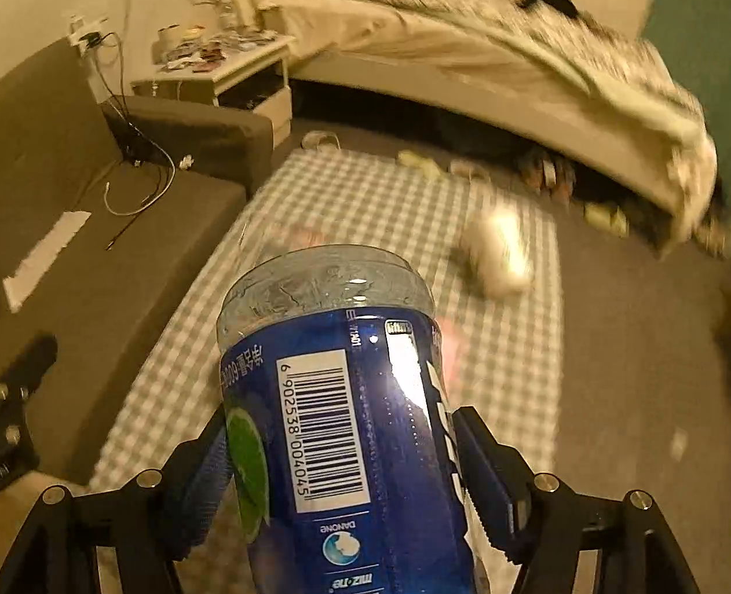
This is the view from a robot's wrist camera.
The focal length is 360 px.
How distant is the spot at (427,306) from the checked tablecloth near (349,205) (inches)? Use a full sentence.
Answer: Going straight from the checked tablecloth near (349,205) to the spot at (427,306) covers 13.9 inches.
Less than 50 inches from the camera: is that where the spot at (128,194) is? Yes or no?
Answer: yes
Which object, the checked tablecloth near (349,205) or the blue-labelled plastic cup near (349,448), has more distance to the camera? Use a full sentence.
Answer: Comparing how far the checked tablecloth near (349,205) and the blue-labelled plastic cup near (349,448) are from the camera, the farther is the checked tablecloth.
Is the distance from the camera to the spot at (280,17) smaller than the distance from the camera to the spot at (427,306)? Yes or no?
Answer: no
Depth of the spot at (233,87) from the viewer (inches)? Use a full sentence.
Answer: The spot at (233,87) lies at roughly 40.0 inches from the camera.
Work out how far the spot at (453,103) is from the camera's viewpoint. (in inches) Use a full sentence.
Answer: Looking through the camera, the spot at (453,103) is about 46.2 inches away.
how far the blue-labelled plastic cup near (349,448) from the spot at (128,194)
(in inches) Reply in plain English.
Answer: Straight-line distance, the blue-labelled plastic cup near (349,448) to the spot at (128,194): 36.6 inches.
